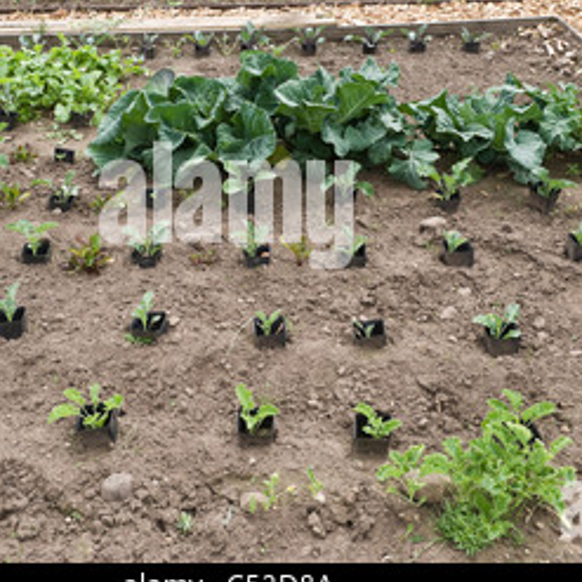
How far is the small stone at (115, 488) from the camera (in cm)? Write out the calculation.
Edge pixels: (100, 486), (134, 486)
Physical size ≈ 10.0 cm
Size in pixels = 134 − 100 = 34 px
Focal length ≈ 740 px
Depth = focal length × physical size / size in pixels = 740 × 10.0 / 34 = 217.6 cm
